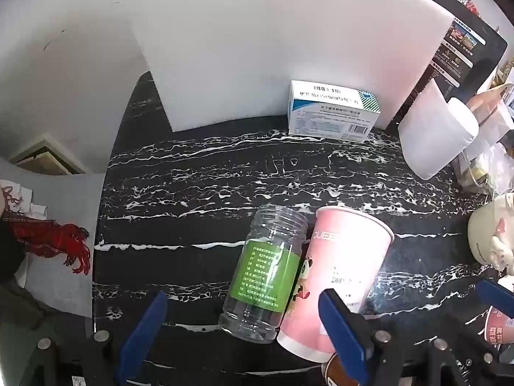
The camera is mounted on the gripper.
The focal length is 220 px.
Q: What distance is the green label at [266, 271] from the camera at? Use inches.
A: 8.0 inches or so.
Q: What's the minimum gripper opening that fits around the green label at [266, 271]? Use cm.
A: 5.5 centimeters, roughly.
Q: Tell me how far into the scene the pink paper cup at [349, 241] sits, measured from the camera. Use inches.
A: About 7.1 inches.
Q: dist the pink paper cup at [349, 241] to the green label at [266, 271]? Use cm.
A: About 8.0 centimeters apart.
